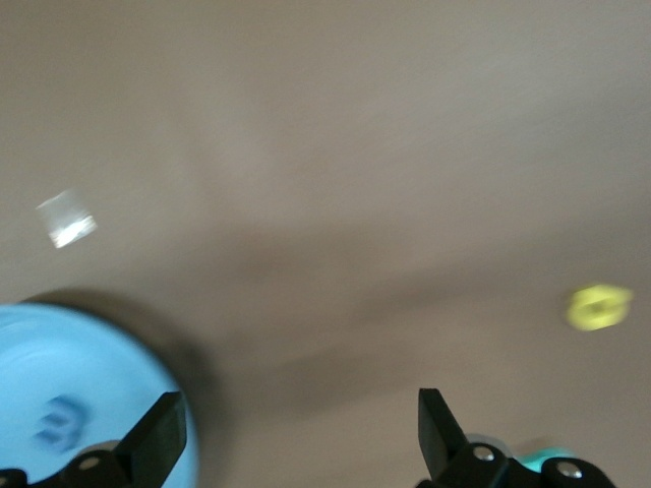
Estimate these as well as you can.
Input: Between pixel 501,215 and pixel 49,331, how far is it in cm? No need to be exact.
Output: 30 centimeters.
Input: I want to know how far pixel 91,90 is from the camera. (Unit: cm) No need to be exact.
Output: 24 centimeters.
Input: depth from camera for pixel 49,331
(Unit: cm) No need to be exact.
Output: 25 centimeters.
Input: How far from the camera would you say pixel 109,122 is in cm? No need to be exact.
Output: 24 centimeters.
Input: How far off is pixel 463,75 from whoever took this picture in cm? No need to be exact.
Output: 22 centimeters.
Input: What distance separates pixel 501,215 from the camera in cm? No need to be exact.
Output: 24 centimeters.
